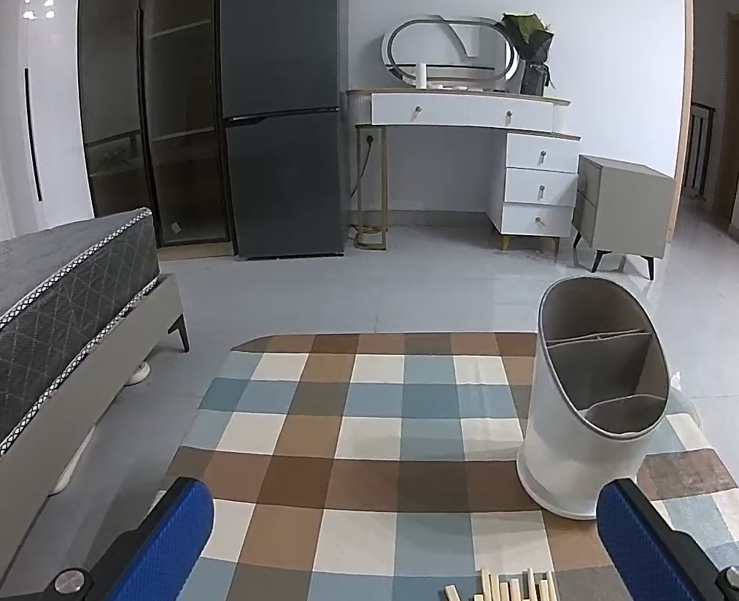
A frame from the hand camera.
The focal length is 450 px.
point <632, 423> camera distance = 0.28 m
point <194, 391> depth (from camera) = 1.09 m
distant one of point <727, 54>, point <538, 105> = Point <727, 54>
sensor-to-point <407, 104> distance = 1.69 m
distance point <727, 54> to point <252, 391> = 4.59 m
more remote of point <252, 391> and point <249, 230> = Point <249, 230>
